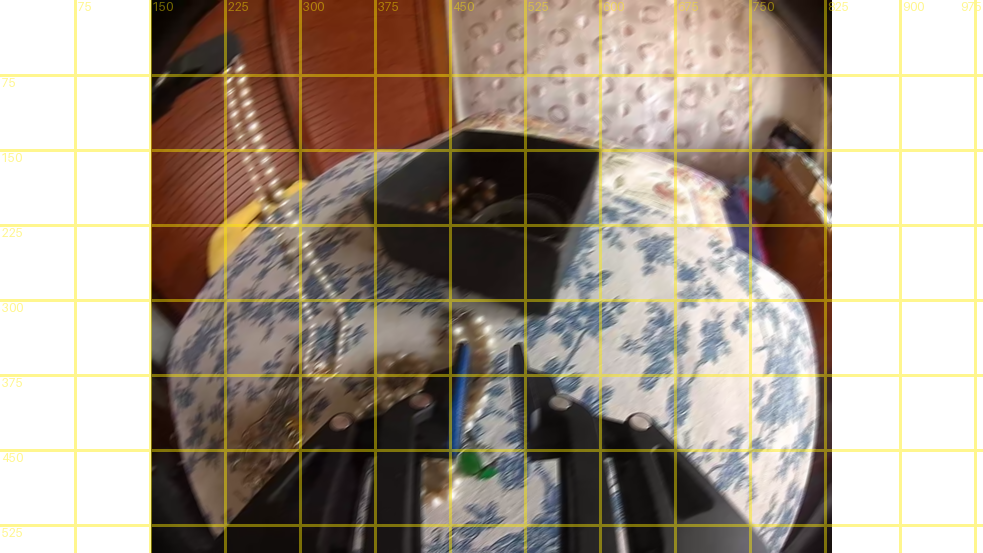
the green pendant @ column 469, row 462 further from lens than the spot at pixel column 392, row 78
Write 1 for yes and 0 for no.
0
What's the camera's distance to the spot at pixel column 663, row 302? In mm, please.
roughly 148 millimeters
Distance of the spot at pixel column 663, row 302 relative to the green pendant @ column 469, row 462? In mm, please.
roughly 152 millimeters
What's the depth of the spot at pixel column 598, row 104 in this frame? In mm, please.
roughly 1418 millimeters
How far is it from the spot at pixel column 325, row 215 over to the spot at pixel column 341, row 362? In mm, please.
roughly 192 millimeters
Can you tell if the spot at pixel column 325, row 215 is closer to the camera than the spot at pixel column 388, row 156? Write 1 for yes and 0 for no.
1
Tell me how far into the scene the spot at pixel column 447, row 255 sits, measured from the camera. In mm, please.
roughly 146 millimeters
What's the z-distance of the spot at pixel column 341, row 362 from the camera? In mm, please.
roughly 138 millimeters
